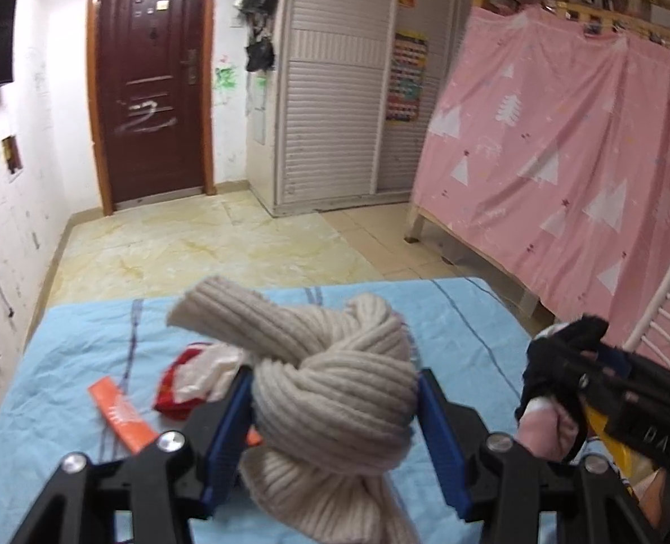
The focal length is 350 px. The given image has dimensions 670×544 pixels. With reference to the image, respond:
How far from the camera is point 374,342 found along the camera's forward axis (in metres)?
0.113

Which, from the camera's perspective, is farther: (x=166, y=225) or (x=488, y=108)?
(x=166, y=225)

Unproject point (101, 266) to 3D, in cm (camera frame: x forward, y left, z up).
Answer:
(166.8, 134.1, 5.1)

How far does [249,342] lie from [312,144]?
2.180 meters

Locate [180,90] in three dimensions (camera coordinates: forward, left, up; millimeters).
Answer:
(2051, 1089, 1311)

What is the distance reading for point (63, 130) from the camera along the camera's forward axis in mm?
1700

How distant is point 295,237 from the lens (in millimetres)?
2072

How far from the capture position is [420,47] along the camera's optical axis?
2081 mm

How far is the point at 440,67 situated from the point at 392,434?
2801 millimetres

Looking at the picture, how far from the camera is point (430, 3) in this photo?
1885mm

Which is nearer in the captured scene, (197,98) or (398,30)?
(398,30)

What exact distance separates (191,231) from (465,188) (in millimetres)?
1629

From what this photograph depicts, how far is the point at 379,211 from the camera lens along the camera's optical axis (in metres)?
2.506

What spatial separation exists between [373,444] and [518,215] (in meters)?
1.621

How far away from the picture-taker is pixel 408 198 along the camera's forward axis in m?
2.720

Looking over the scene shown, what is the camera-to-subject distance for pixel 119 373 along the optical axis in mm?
271

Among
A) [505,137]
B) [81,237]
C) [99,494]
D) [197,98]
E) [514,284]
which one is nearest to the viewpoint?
[99,494]

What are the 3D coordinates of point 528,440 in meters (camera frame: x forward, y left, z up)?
(0.138, -0.097, -0.082)

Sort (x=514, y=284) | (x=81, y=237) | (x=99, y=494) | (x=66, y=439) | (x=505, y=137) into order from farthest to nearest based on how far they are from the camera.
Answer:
(x=81, y=237) → (x=514, y=284) → (x=505, y=137) → (x=66, y=439) → (x=99, y=494)

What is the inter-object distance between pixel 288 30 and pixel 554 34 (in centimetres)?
141.2

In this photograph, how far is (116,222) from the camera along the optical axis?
2.106 meters

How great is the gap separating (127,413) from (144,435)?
0.089 feet

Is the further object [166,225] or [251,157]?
[251,157]
